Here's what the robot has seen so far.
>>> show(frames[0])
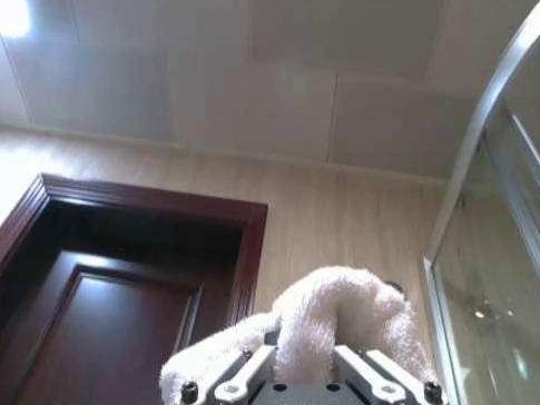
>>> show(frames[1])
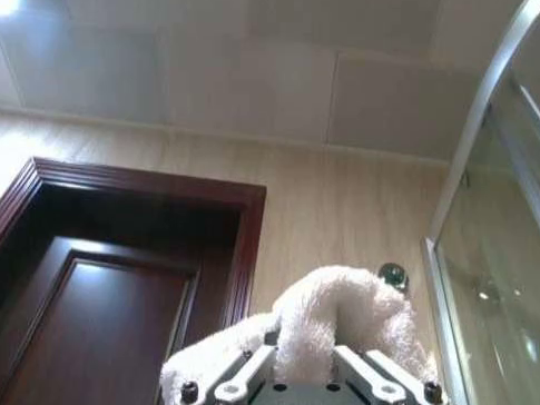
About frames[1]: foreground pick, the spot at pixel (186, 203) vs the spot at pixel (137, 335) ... the spot at pixel (137, 335)
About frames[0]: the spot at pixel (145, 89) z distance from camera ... 4 ft
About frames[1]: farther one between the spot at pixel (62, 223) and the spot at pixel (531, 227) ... the spot at pixel (62, 223)
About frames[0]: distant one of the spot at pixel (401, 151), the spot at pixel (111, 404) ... the spot at pixel (401, 151)
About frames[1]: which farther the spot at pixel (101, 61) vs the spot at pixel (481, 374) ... the spot at pixel (101, 61)
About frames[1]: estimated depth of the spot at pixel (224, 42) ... 4 ft
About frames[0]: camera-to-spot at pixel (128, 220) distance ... 4 ft
